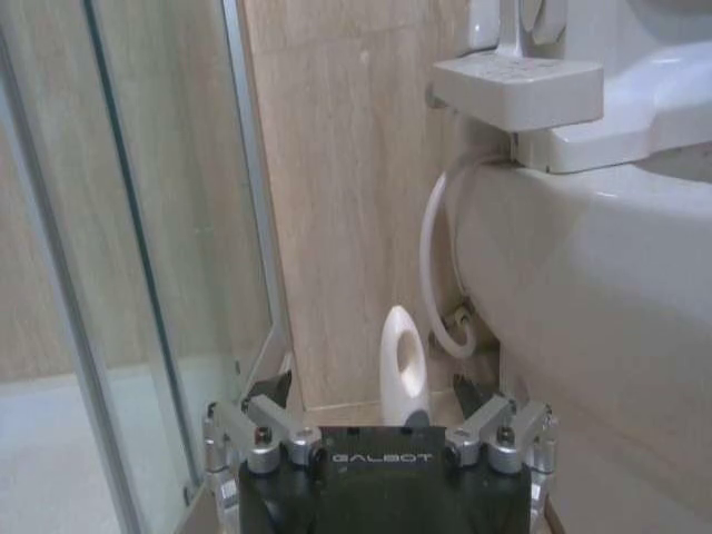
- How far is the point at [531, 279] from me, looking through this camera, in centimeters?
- 39.6 cm
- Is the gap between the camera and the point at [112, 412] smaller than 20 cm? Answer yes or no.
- No
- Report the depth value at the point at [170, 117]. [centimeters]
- 42.8 cm
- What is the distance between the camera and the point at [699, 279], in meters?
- 0.229 m
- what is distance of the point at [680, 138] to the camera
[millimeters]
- 344 mm
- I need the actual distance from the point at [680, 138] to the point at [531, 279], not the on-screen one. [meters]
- 0.168 m
